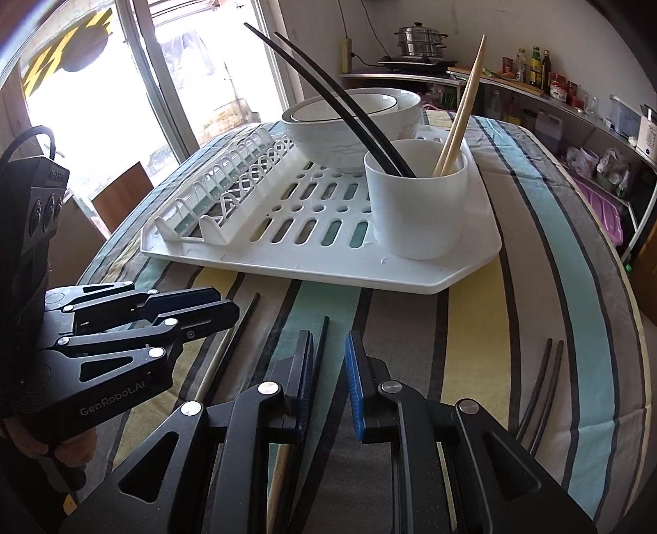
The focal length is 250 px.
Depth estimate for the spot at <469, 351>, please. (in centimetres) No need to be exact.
about 13 centimetres
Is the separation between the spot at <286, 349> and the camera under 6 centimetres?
no
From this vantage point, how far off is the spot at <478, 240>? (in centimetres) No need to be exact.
about 15 centimetres
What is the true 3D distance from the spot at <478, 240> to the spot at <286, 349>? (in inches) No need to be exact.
about 6 inches
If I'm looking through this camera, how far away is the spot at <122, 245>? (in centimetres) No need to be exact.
about 30 centimetres
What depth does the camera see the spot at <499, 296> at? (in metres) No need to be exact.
about 0.14 metres
